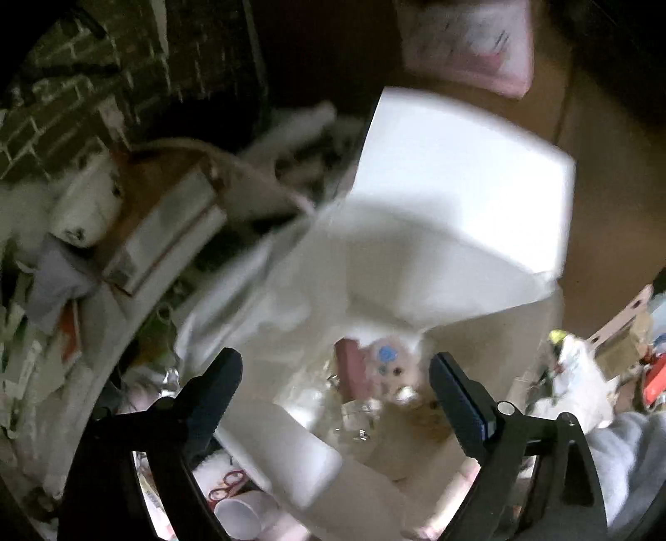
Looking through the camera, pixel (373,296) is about 235 mm away.
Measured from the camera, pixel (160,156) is 233 mm away.
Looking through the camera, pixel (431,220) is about 139 mm away.
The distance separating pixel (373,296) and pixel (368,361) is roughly 61 mm.
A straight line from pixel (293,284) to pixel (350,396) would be 124 mm long.
